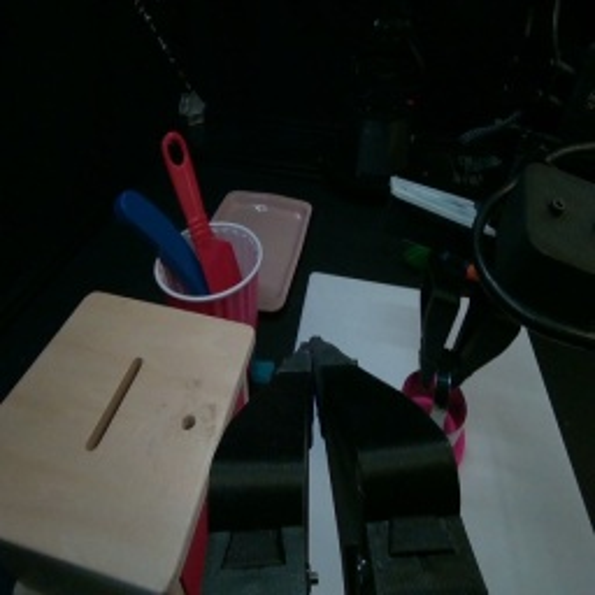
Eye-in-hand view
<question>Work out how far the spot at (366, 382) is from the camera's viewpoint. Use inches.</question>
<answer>4.0 in.</answer>
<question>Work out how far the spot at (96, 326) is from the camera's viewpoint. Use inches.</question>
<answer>10.9 in.</answer>
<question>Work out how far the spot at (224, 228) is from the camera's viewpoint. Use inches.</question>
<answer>14.5 in.</answer>
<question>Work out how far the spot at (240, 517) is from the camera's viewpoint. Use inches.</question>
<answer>2.8 in.</answer>
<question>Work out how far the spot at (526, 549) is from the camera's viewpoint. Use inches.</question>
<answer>11.3 in.</answer>
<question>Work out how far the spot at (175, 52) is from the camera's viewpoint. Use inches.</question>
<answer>28.9 in.</answer>
